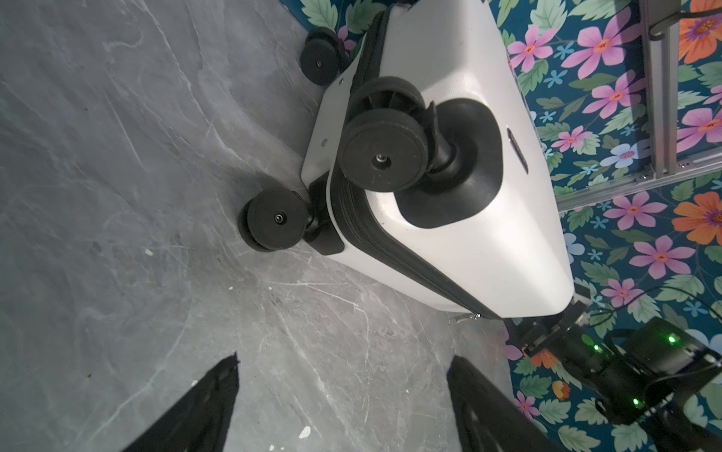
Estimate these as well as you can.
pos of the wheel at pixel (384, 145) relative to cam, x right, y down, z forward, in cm (2.3, -4.7, 15.2)
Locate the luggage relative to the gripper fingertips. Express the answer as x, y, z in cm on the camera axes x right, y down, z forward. (6.5, -6.5, 9.4)
